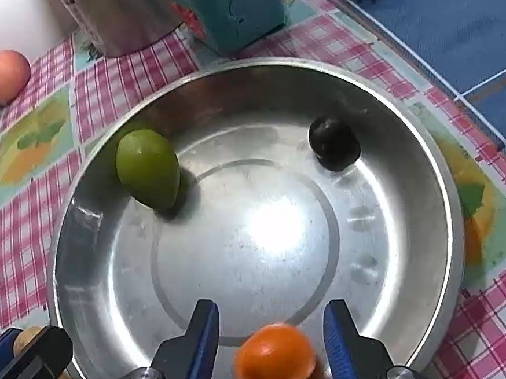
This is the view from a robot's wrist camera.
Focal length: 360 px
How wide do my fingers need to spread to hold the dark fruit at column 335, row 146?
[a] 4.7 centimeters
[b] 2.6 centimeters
b
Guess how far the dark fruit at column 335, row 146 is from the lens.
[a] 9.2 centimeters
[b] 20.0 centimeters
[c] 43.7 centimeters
b
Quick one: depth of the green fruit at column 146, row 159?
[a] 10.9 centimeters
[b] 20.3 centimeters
b
